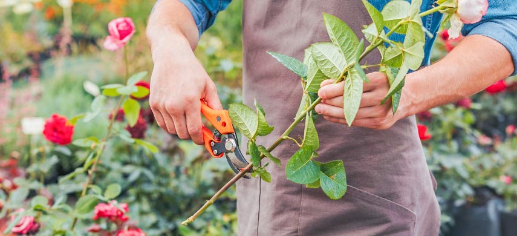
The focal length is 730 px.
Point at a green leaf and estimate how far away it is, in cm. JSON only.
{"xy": [352, 95], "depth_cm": 88.0}
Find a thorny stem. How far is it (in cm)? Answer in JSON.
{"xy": [297, 120], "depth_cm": 97.1}
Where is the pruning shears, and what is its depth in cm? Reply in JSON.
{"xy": [221, 141], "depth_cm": 109.6}
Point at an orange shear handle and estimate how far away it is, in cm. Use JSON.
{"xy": [217, 123], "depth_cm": 107.4}
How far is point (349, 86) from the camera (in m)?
0.89
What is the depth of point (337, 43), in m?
0.89
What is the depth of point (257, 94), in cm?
120.2
